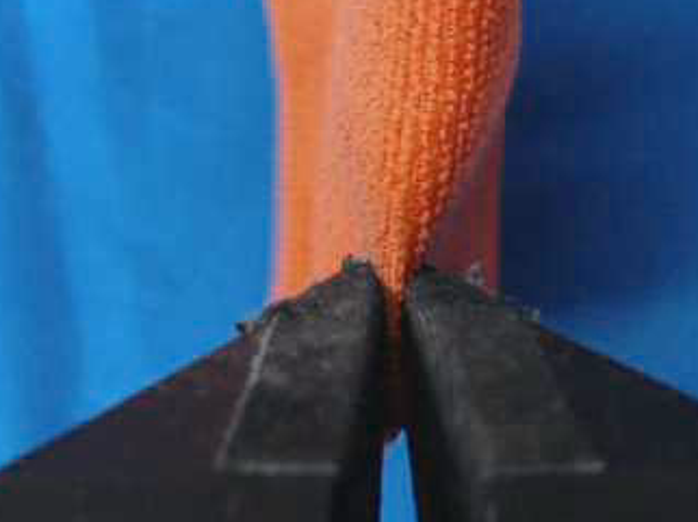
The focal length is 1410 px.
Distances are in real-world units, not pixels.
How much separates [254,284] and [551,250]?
0.229 feet

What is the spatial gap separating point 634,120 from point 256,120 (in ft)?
0.30

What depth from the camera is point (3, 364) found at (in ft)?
1.10

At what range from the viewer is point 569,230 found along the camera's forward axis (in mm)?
325

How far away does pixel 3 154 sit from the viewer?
1.151 ft

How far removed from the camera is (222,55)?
34.9cm

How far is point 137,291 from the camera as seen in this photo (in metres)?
0.34

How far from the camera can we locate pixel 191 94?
0.35m

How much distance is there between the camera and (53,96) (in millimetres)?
353

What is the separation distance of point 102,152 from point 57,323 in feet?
0.14

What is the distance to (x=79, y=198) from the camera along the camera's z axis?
0.34 meters

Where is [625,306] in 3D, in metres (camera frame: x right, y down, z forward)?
(0.063, 0.010, 0.319)

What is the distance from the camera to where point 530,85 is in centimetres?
33.6

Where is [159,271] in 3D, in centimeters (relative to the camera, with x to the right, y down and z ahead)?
(-4.5, 0.3, 33.6)

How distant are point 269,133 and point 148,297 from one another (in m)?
0.05

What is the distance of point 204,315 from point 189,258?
15 millimetres

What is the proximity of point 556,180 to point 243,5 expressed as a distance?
9.0 cm

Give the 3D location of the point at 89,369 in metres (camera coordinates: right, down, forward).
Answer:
(-0.061, 0.026, 0.333)
